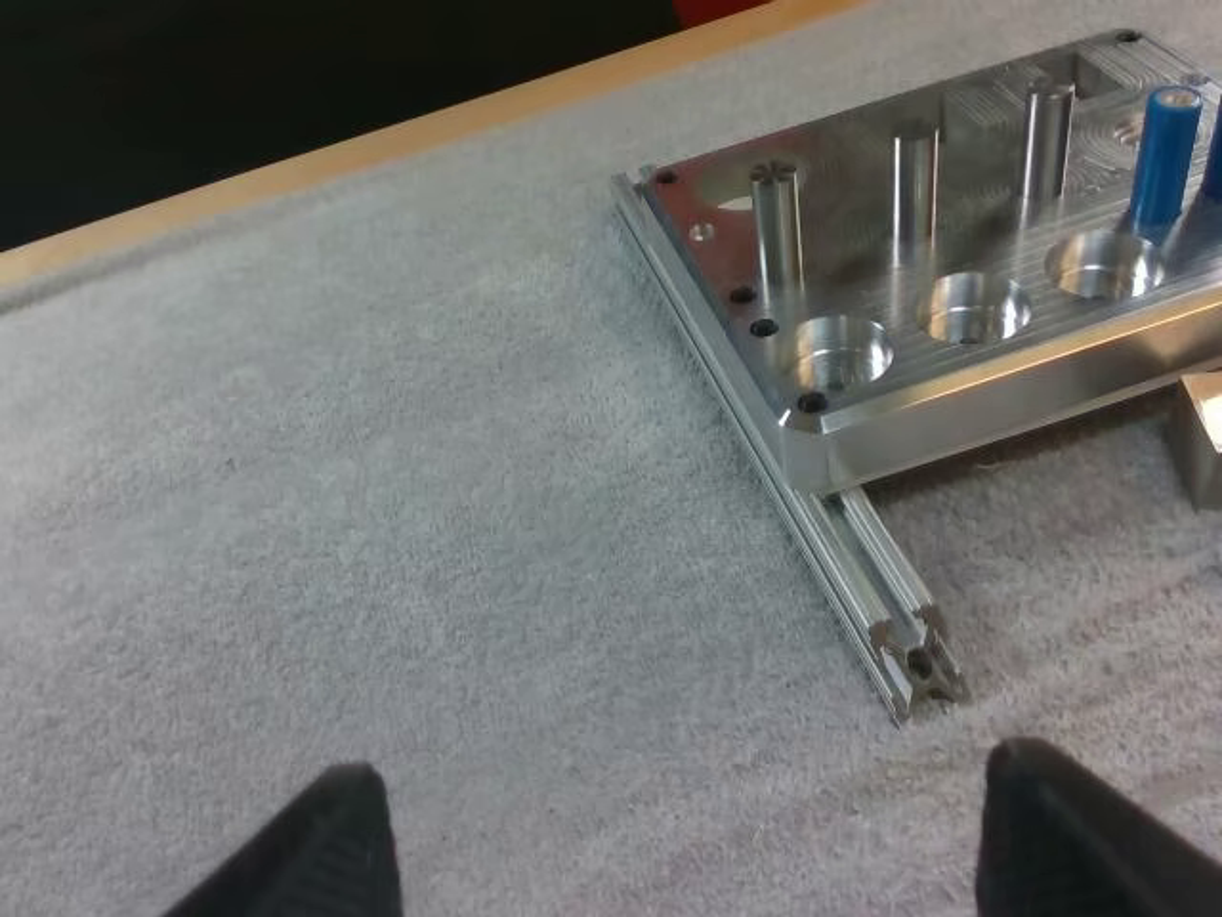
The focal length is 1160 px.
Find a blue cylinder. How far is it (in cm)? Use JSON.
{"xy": [1173, 106], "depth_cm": 40.4}
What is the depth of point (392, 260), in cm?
60.5
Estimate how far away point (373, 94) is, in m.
0.992
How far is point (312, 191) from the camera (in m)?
0.669
